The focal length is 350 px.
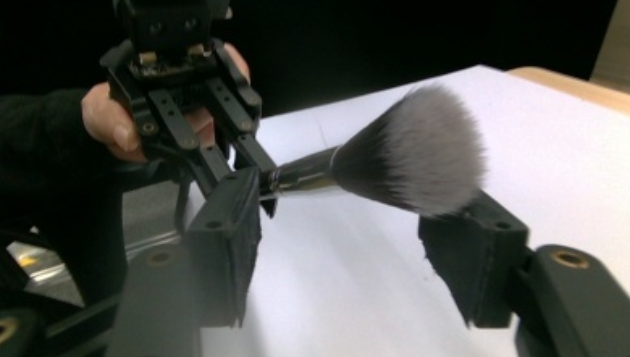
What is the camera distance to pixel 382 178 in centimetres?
7.2

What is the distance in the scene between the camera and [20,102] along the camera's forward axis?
0.288 meters

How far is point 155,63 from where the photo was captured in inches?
7.77

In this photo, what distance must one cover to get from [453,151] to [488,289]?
0.030 m

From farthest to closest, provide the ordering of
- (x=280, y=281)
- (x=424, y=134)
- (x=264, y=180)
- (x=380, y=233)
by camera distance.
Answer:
(x=380, y=233) > (x=280, y=281) > (x=264, y=180) > (x=424, y=134)

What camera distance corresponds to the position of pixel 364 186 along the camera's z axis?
0.264 feet

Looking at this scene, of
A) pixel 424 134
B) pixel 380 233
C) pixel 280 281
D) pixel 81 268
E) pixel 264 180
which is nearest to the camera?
pixel 424 134

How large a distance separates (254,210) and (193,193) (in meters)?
0.322

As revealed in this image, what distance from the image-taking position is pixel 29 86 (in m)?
0.779

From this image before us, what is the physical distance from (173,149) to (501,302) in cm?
15.6

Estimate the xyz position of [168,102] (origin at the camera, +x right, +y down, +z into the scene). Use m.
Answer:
(-0.079, -0.041, 0.188)

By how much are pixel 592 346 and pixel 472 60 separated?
106.1 cm

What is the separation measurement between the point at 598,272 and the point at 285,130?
461 millimetres

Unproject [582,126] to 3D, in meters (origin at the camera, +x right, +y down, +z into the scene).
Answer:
(0.299, -0.058, 0.393)

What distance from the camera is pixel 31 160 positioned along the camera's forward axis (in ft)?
0.936

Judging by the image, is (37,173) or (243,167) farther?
(37,173)

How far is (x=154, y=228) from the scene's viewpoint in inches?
60.64

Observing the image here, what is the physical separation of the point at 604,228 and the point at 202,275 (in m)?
0.313

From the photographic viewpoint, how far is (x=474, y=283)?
7.4 centimetres

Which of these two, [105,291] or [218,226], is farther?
[105,291]

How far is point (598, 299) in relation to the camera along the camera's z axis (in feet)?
0.181

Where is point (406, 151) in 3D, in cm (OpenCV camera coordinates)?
(1.7, -0.5, 6.7)

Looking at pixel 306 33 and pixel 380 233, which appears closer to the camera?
pixel 380 233
